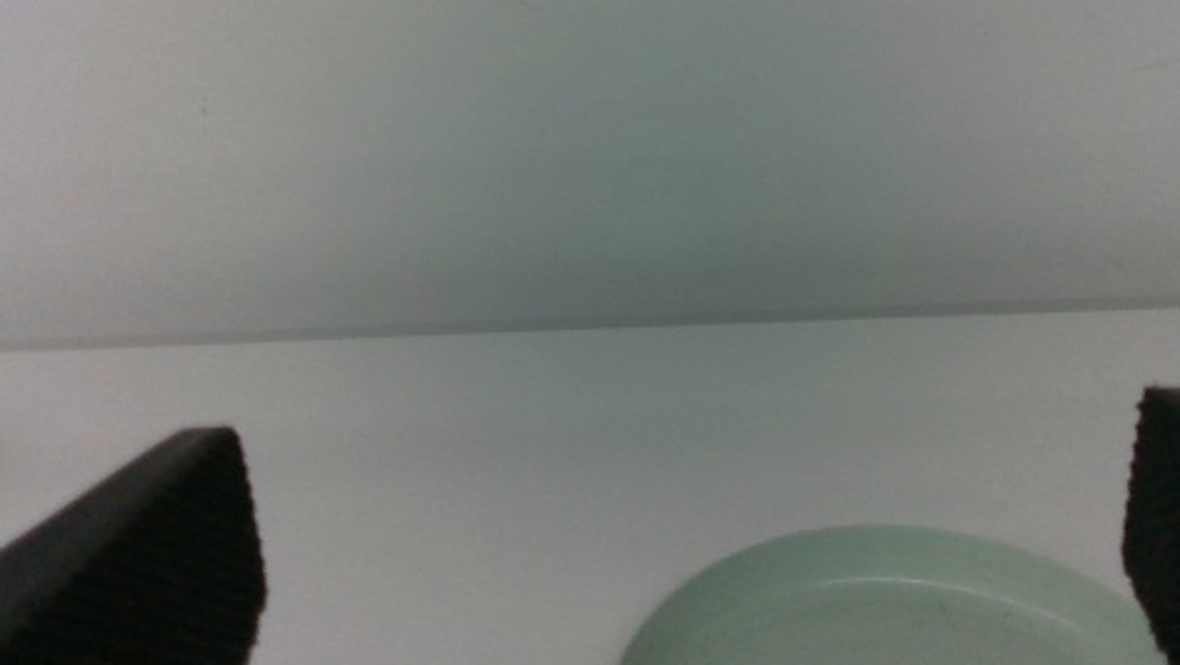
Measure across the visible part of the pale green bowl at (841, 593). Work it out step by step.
Actual size ≈ 15.7 cm
Opposite edges: (671, 595), (1118, 595)
Size in the image = 1118 - 671 = 447 px
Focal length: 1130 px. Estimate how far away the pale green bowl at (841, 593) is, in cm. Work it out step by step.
Distance from the camera = focal length × actual size / size in the image = 1130 × 15.7 / 447 = 39.7 cm
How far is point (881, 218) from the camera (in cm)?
67.4
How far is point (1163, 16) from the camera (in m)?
0.630
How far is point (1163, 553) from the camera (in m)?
0.112
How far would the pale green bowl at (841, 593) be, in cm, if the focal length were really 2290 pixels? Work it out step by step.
Distance from the camera = focal length × actual size / size in the image = 2290 × 15.7 / 447 = 80.4 cm
